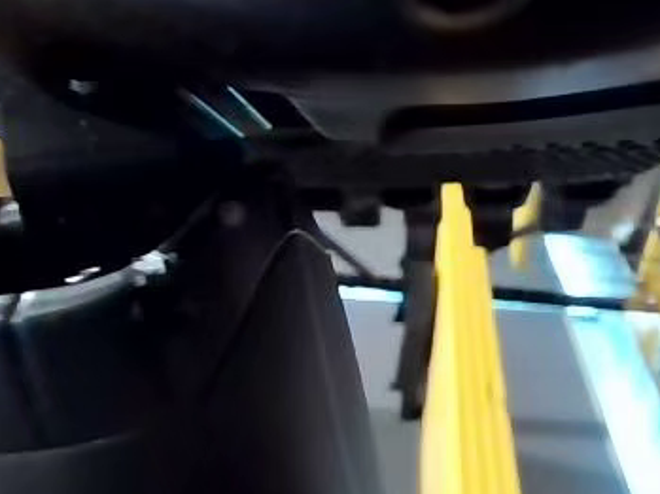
Q1. Which has more distance from the camera: the point at (127, 472) or the point at (503, 163)?
A1. the point at (503, 163)

Q2. How long would a straight line from the point at (314, 112) to the point at (273, 265) be?
A2. ~0.7 inches

Q3. Depth to the point at (248, 165), please.
A3. ~2.8 inches

Q4. Distance, the point at (503, 163) to the point at (127, 472)?
A4. ~2.3 inches

Q5. Can you estimate how far the point at (312, 175) is from the point at (248, 165)?
A5. ~0.4 inches

